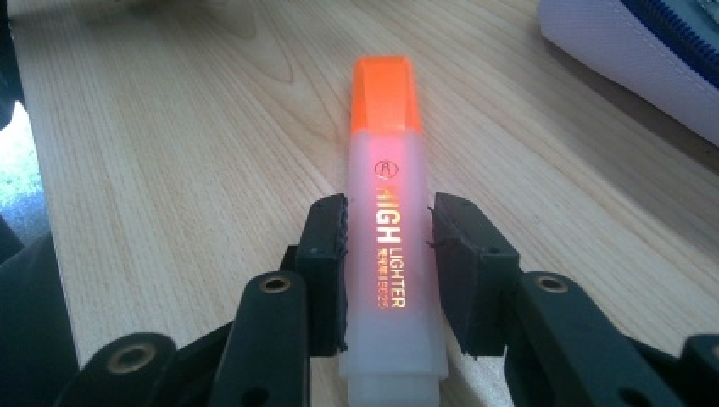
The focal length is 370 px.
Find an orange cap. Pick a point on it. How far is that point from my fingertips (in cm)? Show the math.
Where the fingertips would meet: pixel (388, 224), depth ≈ 11.2 cm
Orange cap: pixel (385, 112), depth ≈ 12.6 cm
Forward = object depth - fingertip depth = 12.6 - 11.2 = 1.4 cm
Right of the fingertips ≈ 0.0 cm
Down from the fingertips ≈ -3.7 cm
Straight-line distance = √(forward² + right² + down²) = √(1.4² + 0.0² + (-3.7)²) = 4.0 cm
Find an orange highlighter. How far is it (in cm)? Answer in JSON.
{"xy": [392, 360], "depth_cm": 8.4}
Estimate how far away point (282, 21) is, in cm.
18.1
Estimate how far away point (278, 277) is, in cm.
7.1
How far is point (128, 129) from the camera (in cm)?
14.5
